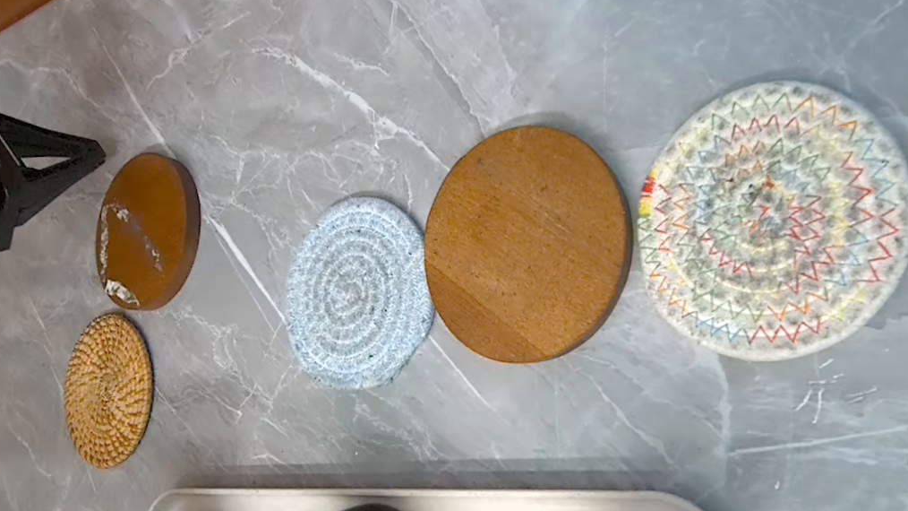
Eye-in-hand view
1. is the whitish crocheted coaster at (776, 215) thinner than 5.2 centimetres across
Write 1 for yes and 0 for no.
0
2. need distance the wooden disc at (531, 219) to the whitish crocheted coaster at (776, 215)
Around 10.8 centimetres.
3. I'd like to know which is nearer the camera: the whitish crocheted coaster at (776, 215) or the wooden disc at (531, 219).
The whitish crocheted coaster.
